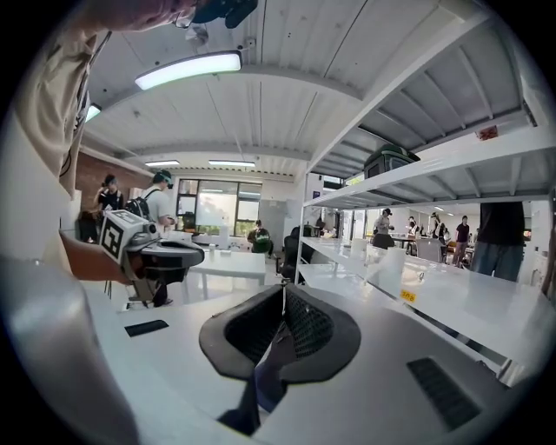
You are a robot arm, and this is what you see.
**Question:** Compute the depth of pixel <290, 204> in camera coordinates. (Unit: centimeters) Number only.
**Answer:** 463.6

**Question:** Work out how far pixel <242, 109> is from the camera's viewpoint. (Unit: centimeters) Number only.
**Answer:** 167.1

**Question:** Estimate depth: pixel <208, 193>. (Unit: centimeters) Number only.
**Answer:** 468.8

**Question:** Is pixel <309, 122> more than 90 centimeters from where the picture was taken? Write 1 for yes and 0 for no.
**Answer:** 1

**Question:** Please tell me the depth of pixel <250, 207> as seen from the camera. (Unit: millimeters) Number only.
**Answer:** 4945

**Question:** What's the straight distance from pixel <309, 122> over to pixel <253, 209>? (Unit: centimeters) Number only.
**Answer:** 363.5

